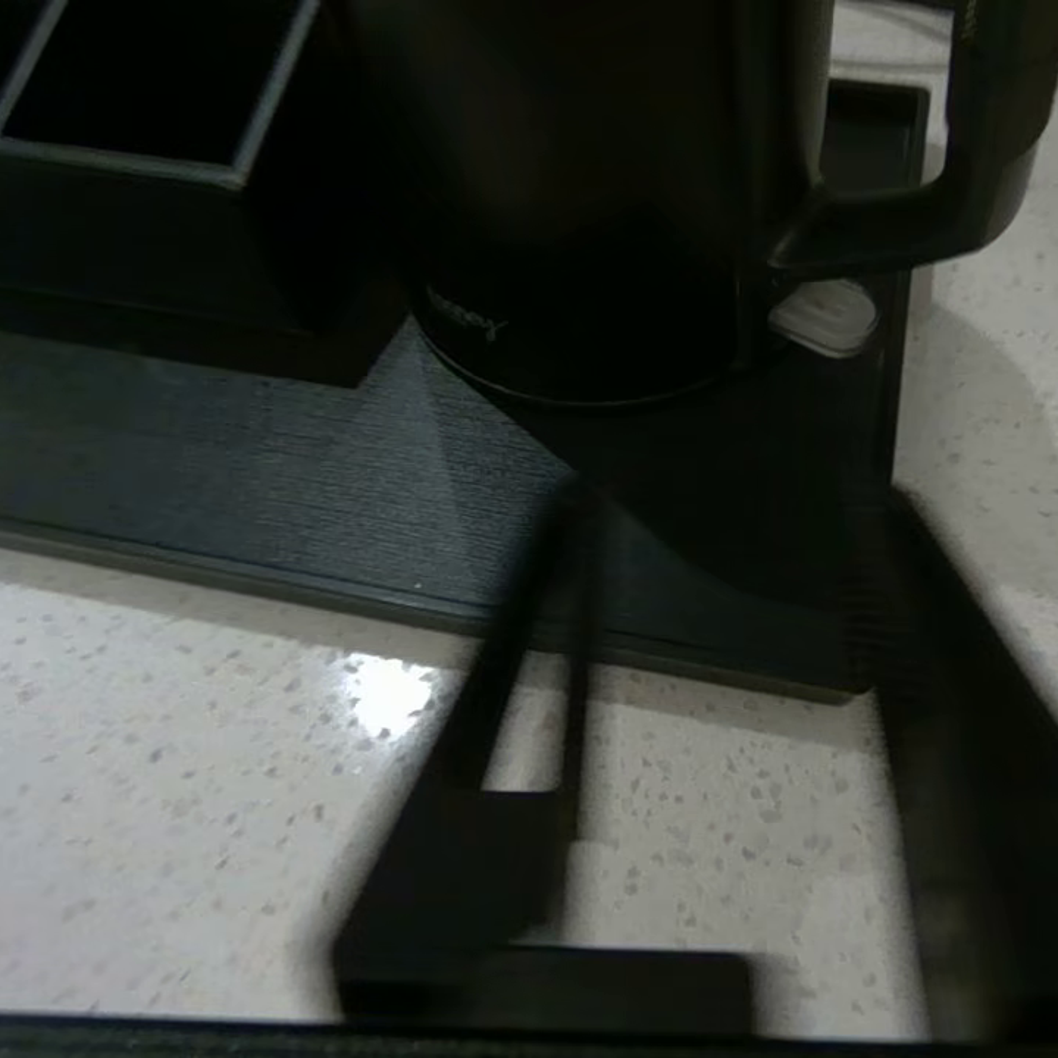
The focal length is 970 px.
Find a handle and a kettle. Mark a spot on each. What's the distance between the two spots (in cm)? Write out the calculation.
Handle: pixel (894, 229), depth ≈ 22.9 cm
Kettle: pixel (620, 215), depth ≈ 22.5 cm
Offset in the image plane ≈ 6.5 cm
Depth offset = 22.9 − 22.5 = 0.4 cm
Straight-line distance = √(offset in the image plane² + depth offset²) = √(6.5² + 0.4²) = 6.5 cm
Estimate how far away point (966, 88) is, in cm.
18.2
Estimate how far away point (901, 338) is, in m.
0.288
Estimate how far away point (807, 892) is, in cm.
21.2
